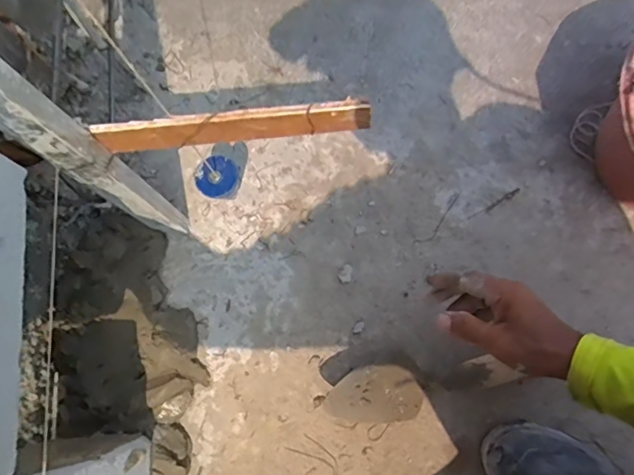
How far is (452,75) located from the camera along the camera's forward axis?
656mm

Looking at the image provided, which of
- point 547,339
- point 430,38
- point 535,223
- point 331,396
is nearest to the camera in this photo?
point 547,339

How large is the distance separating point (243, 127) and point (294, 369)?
0.31 meters

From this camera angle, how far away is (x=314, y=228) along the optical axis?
620 millimetres

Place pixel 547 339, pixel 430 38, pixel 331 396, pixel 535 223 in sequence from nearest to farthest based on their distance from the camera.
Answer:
pixel 547 339
pixel 331 396
pixel 535 223
pixel 430 38

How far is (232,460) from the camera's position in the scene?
22.36 inches

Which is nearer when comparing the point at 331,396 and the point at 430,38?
the point at 331,396

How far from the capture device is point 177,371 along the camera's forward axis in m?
0.58

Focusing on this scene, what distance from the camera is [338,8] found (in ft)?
2.26

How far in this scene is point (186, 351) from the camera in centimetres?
58.6

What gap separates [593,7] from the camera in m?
0.65

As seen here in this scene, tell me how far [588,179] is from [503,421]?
316 millimetres

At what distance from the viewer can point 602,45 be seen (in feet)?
2.09

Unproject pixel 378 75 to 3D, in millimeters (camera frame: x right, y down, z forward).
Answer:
(81, -211, 658)

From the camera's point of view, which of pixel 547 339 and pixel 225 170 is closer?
pixel 547 339

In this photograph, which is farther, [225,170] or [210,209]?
[210,209]

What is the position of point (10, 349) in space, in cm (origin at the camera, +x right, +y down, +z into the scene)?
(-21.4, 7.9, 35.8)

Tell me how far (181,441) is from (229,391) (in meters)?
0.07

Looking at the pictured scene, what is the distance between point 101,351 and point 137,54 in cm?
39.1

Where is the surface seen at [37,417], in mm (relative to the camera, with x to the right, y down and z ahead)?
(-309, 200, 561)

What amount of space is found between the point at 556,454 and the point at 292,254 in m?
0.37

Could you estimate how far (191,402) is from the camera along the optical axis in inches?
22.96

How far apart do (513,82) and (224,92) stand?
37.8cm
